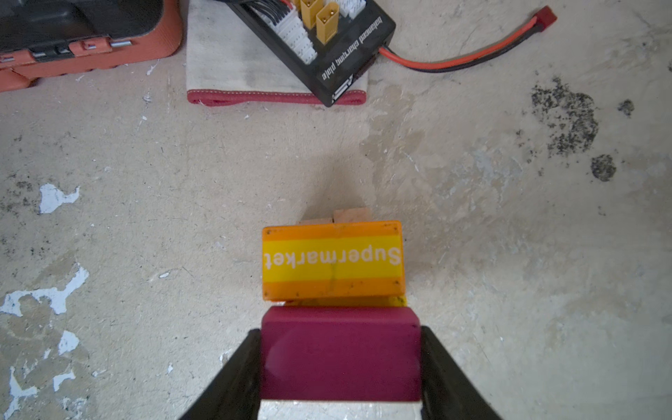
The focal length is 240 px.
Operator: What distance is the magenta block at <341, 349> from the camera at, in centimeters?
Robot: Roughly 7.5 centimeters.
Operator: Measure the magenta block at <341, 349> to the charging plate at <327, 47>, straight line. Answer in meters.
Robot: Roughly 0.164 meters.
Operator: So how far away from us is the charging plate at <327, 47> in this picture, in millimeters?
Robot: Roughly 158 millimeters.
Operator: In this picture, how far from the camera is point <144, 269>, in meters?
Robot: Roughly 0.170 meters.
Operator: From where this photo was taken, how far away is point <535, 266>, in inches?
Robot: Roughly 6.6 inches.
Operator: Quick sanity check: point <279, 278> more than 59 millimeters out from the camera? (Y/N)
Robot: Y.
